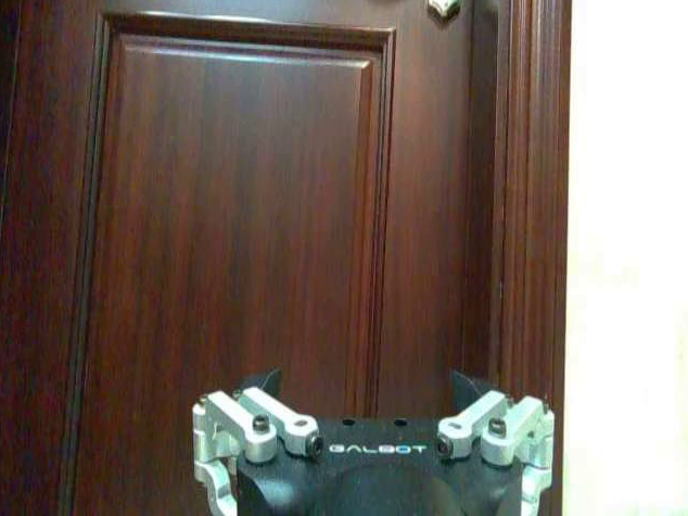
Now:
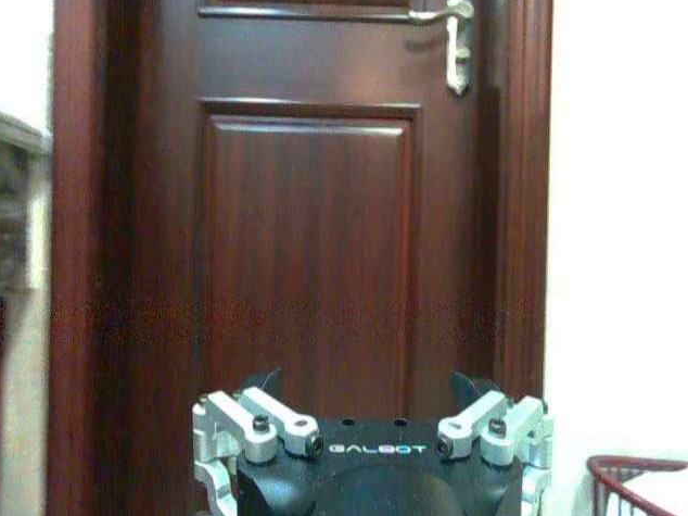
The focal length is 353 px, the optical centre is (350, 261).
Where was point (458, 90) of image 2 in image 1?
[442, 11]
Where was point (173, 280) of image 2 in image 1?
[54, 246]
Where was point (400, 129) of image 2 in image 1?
[366, 59]
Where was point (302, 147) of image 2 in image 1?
[235, 78]
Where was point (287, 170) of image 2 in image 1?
[214, 106]
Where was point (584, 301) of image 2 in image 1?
[618, 283]
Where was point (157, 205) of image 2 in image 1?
[40, 146]
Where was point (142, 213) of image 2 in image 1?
[18, 155]
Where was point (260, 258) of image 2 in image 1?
[174, 220]
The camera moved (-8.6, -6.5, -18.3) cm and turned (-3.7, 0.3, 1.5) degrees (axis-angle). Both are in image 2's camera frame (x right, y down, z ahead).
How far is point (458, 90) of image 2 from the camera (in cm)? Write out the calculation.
Same point in image 1: (442, 11)
Lens distortion: small, but non-square pixels can throw off triangulation
Depth ≈ 68.5 cm
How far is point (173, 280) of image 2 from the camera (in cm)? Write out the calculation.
Same point in image 1: (54, 246)
Lens distortion: small
With the camera's turn undone = (54, 246) rotated by (3.7, -0.3, -1.5) degrees = (49, 231)
Disparity in x = 49 - 173 = -124 px
Pixels from centre = 49 - 350 = -301 px
Depth = (focal length * move right - pixels from centre * move ahead) / disparity = (353 * (-8.6) - (-301) * (-18.3)) / (-124) = (-3035.8 - 5508.3) / (-124) = -8544.1 / (-124) = 68.9 cm
